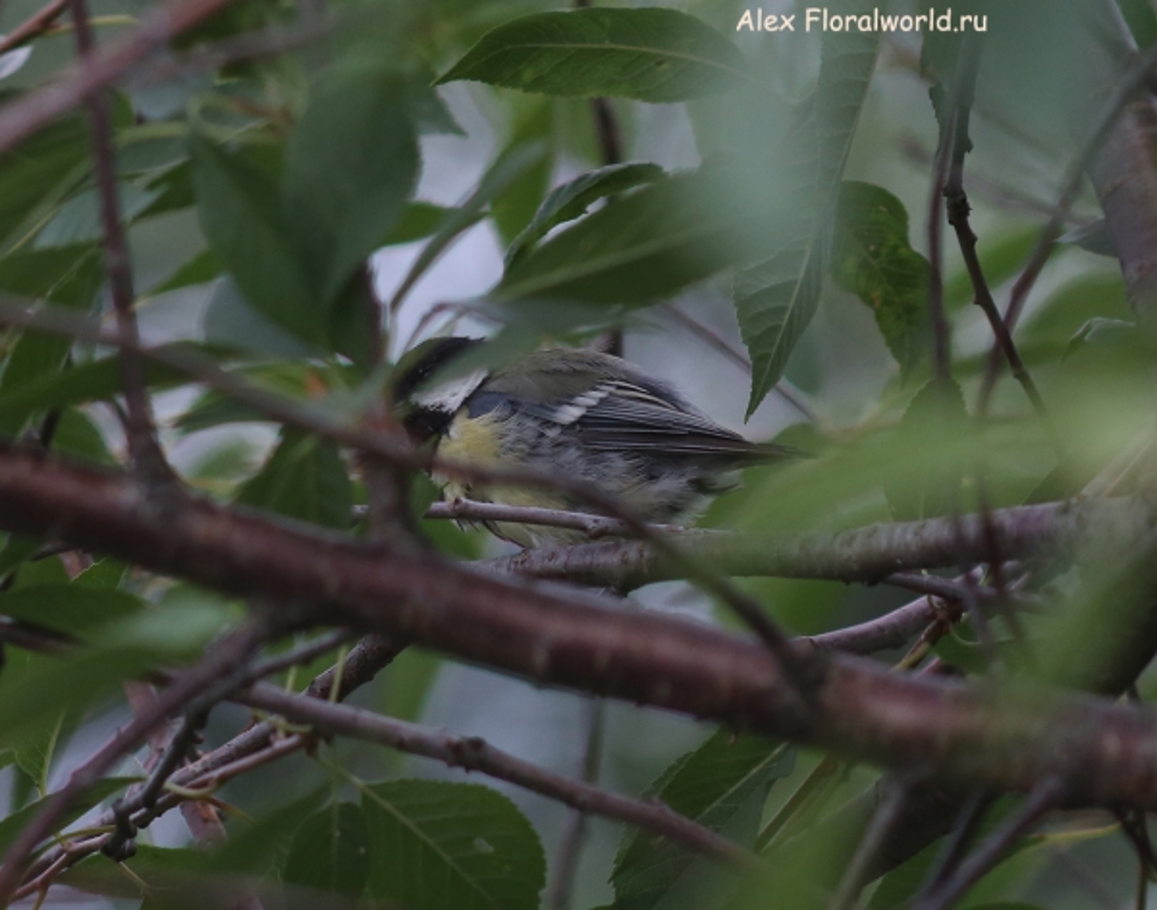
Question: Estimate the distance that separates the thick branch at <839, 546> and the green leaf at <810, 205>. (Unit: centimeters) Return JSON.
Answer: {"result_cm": 11.3}

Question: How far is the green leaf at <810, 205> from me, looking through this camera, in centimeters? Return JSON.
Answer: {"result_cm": 56.1}

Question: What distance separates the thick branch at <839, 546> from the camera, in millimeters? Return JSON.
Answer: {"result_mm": 512}

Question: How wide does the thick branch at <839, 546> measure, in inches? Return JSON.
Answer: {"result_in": 0.5}

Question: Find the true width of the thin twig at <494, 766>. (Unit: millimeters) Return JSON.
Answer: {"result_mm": 6}

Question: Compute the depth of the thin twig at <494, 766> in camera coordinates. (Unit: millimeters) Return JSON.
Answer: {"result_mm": 487}

